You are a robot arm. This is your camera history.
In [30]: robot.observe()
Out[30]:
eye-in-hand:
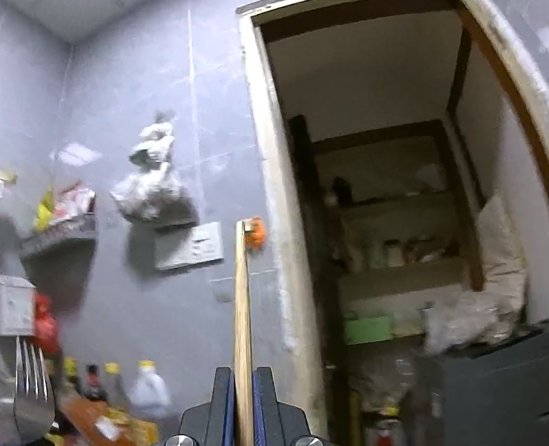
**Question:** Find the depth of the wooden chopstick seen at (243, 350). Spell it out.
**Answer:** Twelve centimetres

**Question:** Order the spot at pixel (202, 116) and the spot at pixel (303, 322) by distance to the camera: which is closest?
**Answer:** The spot at pixel (303, 322)

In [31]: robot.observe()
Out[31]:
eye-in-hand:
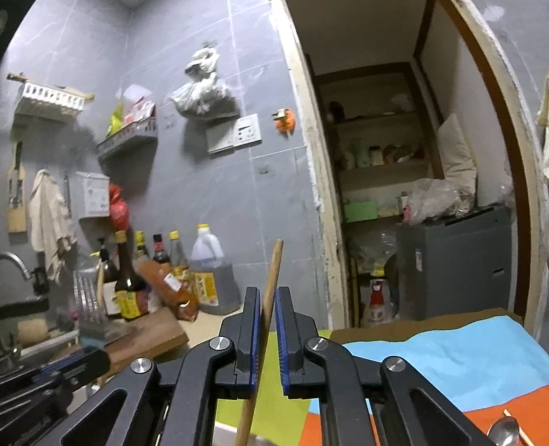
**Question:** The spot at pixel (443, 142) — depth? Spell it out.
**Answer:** One hundred thirty-three centimetres

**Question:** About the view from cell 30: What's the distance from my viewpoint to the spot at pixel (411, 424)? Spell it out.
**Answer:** One hundred thirty-two centimetres

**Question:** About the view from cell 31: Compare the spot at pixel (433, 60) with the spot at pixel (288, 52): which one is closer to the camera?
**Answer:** The spot at pixel (288, 52)

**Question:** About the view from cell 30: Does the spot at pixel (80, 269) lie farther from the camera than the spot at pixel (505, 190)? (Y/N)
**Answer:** N

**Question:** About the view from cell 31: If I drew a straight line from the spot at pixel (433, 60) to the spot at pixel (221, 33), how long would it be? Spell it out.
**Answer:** One hundred thirty-eight centimetres

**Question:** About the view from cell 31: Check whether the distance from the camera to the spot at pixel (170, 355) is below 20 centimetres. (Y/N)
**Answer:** N

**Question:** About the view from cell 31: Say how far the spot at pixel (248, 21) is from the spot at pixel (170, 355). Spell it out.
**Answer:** One hundred one centimetres

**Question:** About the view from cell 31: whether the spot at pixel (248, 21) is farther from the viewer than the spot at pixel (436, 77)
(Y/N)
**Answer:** N

